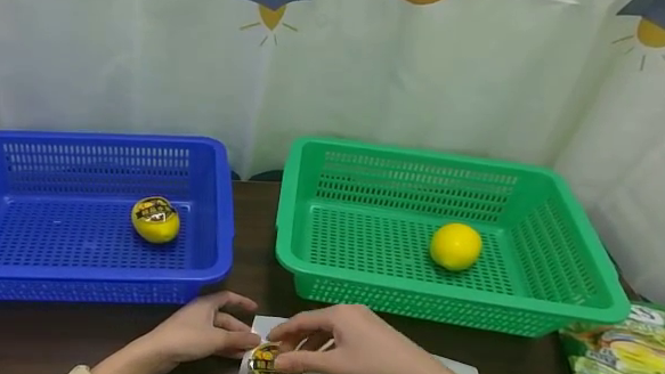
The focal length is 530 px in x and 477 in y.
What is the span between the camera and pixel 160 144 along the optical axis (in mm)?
699

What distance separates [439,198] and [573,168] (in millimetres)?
262

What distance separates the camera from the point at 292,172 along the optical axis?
2.207ft

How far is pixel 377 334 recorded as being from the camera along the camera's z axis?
46.7cm

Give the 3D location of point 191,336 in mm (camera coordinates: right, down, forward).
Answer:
(-132, 160, 489)

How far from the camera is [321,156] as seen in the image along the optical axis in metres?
0.747

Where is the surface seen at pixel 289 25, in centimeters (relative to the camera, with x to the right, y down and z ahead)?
(-5.6, -23.5, 70.3)

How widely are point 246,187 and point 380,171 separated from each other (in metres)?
0.194

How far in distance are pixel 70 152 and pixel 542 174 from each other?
629 millimetres

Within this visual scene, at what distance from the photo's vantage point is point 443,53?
73.8 cm

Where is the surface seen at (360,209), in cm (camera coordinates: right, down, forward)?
(3.7, 3.7, 79.6)

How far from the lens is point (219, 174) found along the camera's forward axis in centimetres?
65.0

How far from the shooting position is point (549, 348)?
27.02 inches

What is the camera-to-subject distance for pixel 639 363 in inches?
25.19

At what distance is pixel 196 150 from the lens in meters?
0.705
